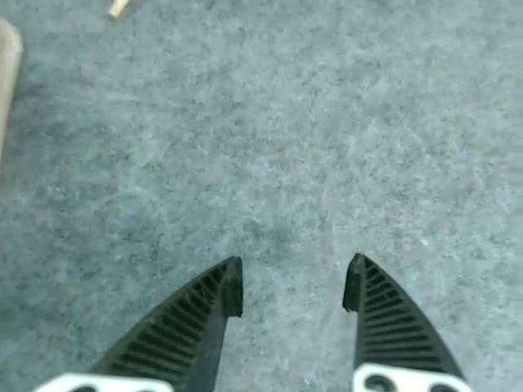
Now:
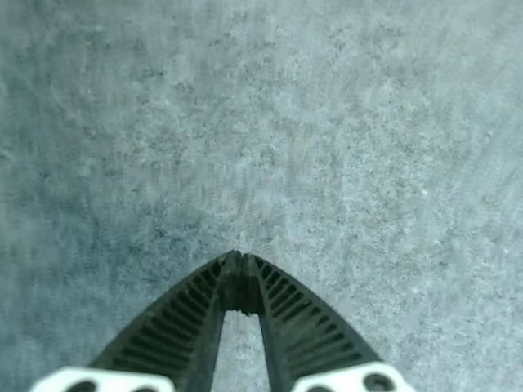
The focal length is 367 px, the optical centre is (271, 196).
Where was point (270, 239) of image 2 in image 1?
[264, 320]
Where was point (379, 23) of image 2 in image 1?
[355, 55]
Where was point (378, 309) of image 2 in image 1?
hidden
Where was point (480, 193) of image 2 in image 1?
[487, 232]
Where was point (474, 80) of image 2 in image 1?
[467, 103]
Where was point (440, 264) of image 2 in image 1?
[450, 319]
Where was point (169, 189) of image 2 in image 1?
[152, 282]
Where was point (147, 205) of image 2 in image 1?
[131, 302]
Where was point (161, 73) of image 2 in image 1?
[127, 155]
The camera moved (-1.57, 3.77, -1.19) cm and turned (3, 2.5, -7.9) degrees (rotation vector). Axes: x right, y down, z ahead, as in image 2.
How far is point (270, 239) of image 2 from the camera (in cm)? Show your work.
Same point in image 1: (264, 320)
Lens distortion: small
Without the rotation = (264, 320) rotated by (-3, -2.5, 7.9) degrees = (229, 339)
Shift in y = 339 − 239 = 100 px
Pixels from centre = 339 − 196 = 143 px
Depth = (focal length × move down − pixels from centre × move ahead) / shift = (367 × 3.77 − 143 × (-1.19)) / 100 = (1383.59 − (-170.17)) / 100 = 1553.76 / 100 = 15.5 cm
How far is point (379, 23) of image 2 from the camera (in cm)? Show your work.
Same point in image 1: (355, 55)
Lens distortion: small
Without the rotation = (355, 55) rotated by (-3, -2.5, 7.9) degrees = (354, 89)
Shift in y = 89 − 23 = 66 px
Pixels from centre = 89 − 196 = -107 px
Depth = (focal length × move down − pixels from centre × move ahead) / shift = (367 × 3.77 − (-107) × (-1.19)) / 66 = (1383.59 − 127.33) / 66 = 1256.26 / 66 = 19.0 cm
